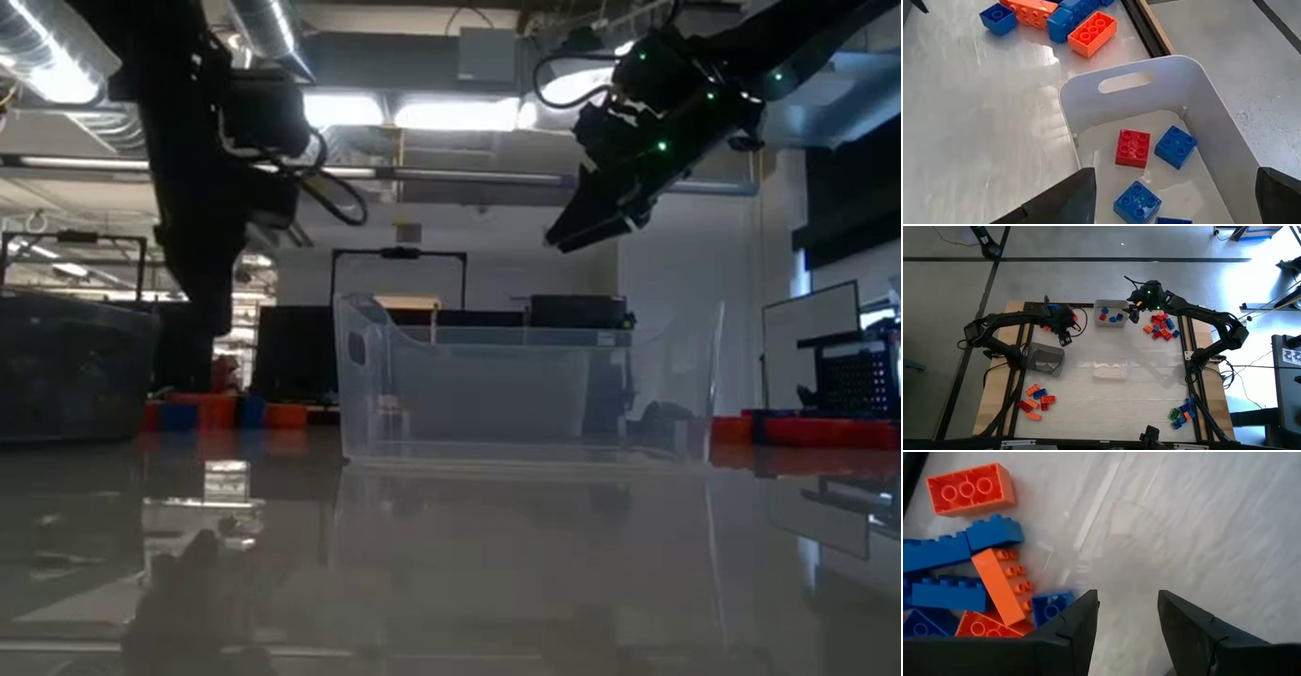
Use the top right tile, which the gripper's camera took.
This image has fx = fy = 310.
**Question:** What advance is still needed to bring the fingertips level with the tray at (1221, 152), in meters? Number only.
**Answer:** 0.168

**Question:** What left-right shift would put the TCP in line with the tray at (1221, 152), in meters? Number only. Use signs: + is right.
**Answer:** +0.061

